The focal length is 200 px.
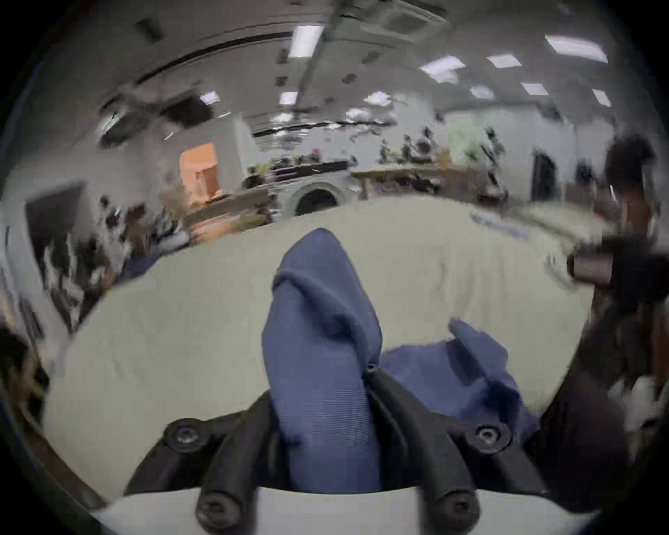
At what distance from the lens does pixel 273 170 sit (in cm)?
125.9

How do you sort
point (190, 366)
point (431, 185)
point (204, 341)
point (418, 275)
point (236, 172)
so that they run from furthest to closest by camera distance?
point (236, 172) > point (431, 185) > point (418, 275) > point (204, 341) > point (190, 366)

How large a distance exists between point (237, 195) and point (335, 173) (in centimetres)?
75.1

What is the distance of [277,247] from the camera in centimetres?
62.2

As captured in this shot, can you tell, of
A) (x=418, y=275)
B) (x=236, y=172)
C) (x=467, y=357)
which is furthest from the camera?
(x=236, y=172)

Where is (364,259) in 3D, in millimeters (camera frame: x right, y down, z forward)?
(73, -22, 480)

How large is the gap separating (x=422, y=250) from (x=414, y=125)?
6778 millimetres

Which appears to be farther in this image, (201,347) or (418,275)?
(418,275)

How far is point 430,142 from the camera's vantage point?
3.316 metres

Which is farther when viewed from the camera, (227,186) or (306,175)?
(227,186)

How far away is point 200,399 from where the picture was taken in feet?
0.633

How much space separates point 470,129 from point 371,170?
406.8 centimetres

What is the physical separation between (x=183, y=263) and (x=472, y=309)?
90.1 centimetres

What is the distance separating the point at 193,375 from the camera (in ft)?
0.742

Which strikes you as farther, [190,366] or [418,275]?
[418,275]

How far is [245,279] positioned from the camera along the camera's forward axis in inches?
18.44

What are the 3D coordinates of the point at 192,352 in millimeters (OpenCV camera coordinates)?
(-247, 146, 267)

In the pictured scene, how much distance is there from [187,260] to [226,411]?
2.264 feet

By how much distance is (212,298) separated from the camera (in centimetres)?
40.5

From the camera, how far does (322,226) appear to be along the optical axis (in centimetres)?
75.4

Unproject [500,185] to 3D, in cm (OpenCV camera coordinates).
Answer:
(327.6, -163.6, 279.4)

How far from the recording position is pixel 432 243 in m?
0.515

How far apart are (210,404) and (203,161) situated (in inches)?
265.15
